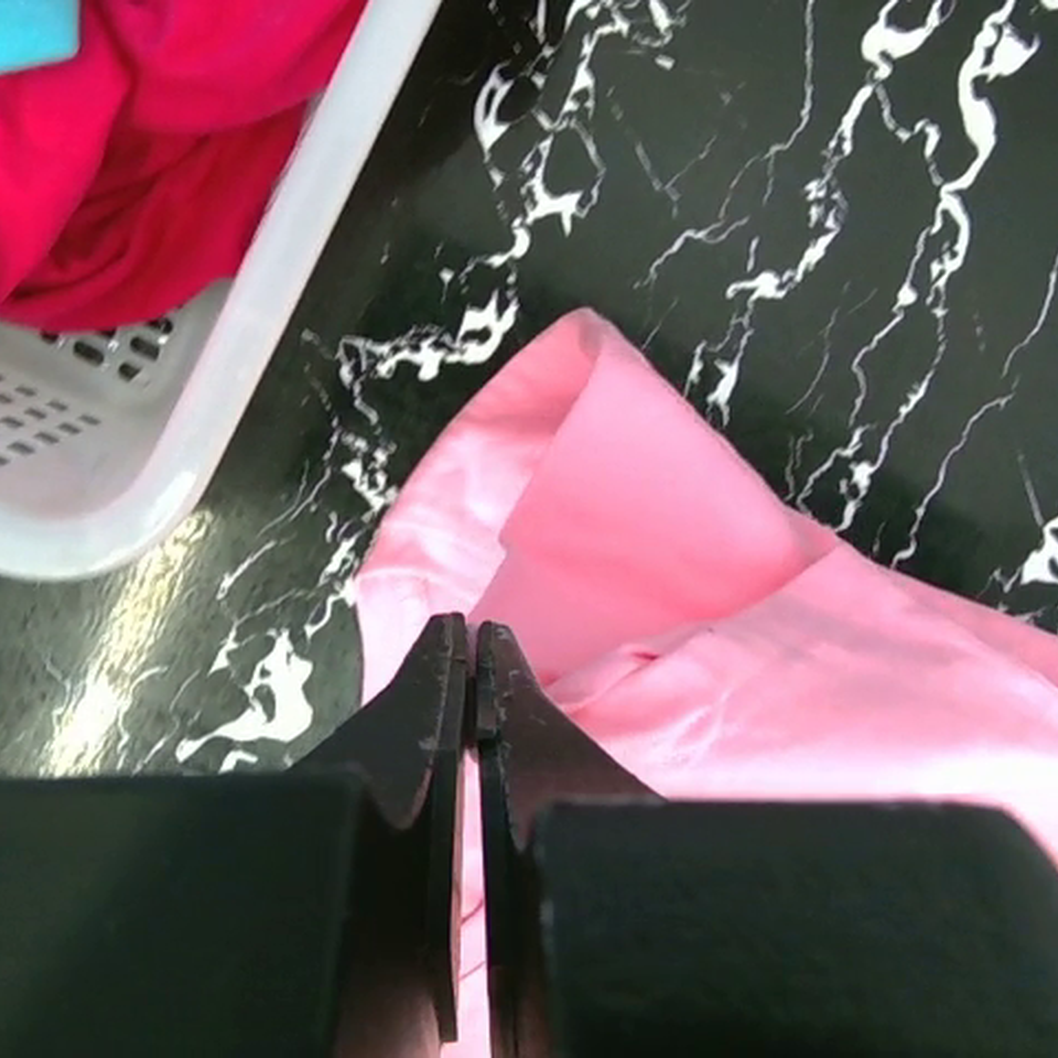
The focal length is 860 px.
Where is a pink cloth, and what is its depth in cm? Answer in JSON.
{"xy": [69, 197], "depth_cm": 23.4}
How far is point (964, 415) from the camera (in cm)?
33.1
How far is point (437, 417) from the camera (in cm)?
30.4
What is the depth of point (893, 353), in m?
0.324
